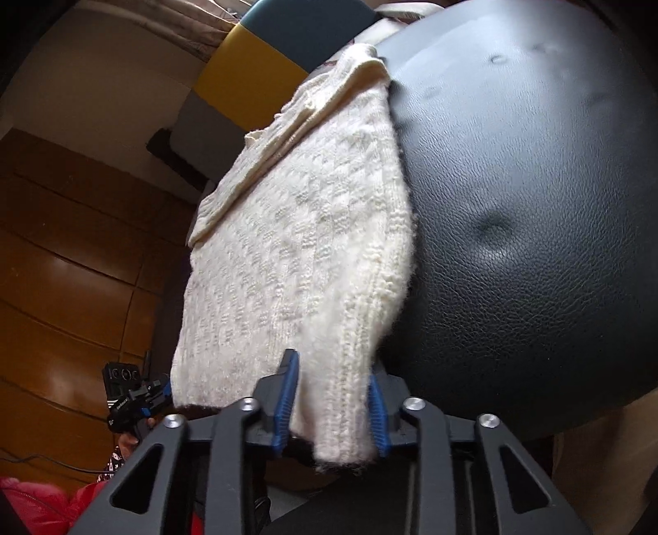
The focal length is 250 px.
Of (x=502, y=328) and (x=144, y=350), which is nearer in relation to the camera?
(x=502, y=328)

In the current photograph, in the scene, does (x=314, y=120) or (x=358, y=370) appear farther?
(x=314, y=120)

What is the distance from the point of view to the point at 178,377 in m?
0.316

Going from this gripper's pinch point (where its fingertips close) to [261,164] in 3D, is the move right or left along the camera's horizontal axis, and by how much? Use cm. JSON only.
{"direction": "left", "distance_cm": 9.3}

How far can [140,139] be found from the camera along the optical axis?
41.99 inches

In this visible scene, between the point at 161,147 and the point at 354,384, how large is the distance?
160.2cm

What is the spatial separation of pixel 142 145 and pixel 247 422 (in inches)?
72.42

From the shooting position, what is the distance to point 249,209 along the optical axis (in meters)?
0.302

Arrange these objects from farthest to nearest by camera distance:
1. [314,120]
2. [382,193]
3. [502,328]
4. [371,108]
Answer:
[314,120] > [371,108] > [382,193] > [502,328]

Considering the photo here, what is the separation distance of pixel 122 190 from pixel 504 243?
1.965 meters

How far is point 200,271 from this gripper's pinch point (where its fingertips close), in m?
0.330

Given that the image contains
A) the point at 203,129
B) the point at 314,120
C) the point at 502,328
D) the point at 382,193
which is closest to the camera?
the point at 502,328

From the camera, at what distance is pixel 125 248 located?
1146 millimetres

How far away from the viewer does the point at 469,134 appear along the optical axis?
120mm

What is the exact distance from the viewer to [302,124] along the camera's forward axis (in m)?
0.268

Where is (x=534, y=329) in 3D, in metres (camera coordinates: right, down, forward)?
(0.082, 0.017, 0.075)

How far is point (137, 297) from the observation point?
1131 mm

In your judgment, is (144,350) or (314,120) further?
(144,350)

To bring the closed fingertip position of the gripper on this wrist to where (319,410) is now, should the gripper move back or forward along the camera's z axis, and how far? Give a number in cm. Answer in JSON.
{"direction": "back", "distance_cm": 2.9}

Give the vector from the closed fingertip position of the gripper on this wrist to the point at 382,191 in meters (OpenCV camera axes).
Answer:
(0.033, -0.097, 0.017)

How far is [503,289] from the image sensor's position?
89mm

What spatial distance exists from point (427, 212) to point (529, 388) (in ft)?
0.343

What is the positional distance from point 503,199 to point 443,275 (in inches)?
2.00

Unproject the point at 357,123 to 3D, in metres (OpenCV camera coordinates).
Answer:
(0.028, -0.151, 0.196)

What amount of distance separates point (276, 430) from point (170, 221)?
1.806 metres

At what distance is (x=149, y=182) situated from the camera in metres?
1.379

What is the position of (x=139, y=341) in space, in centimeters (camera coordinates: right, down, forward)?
(-100.6, 28.6, 104.9)
